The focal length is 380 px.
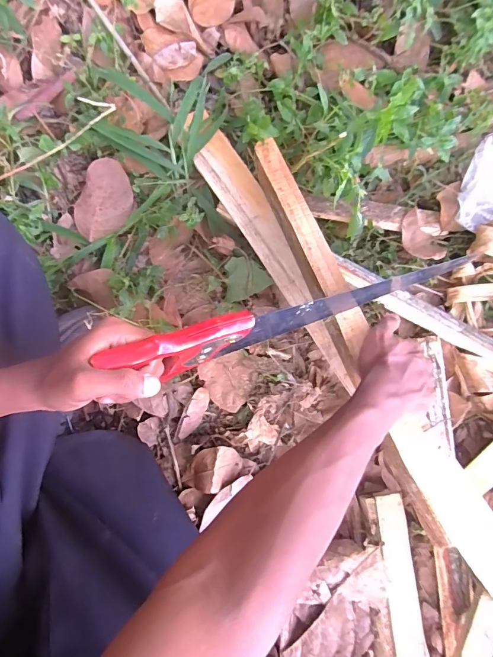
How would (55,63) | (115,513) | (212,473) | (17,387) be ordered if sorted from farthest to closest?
(55,63), (212,473), (115,513), (17,387)

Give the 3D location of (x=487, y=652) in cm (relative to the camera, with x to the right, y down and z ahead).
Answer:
(24.3, 32.8, 38.8)

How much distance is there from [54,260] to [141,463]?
0.978 ft

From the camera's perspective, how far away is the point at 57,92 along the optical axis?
538 mm

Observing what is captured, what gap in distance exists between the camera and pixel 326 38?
1.901ft

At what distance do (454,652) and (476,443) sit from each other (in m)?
0.233

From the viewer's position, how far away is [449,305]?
53.8 cm

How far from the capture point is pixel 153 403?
50.2 cm

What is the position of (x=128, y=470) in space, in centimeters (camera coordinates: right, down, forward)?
(-13.6, 16.3, 44.0)

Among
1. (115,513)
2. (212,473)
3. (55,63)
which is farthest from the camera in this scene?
(55,63)

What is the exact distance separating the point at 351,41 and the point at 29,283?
1.912 feet

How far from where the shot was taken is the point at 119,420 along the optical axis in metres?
0.521

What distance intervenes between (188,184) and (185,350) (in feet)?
1.068

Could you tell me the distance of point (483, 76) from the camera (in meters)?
0.626

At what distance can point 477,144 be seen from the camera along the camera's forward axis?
1.831 feet

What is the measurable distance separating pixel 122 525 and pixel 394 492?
12.44 inches

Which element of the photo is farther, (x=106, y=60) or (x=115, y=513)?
(x=106, y=60)

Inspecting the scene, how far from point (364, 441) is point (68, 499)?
308 millimetres

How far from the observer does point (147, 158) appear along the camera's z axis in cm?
53.0

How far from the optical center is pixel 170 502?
438 millimetres

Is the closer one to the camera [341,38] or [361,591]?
[361,591]

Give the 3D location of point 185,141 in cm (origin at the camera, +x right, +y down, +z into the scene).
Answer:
(-8.6, -26.3, 54.0)

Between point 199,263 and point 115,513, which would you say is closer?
point 115,513
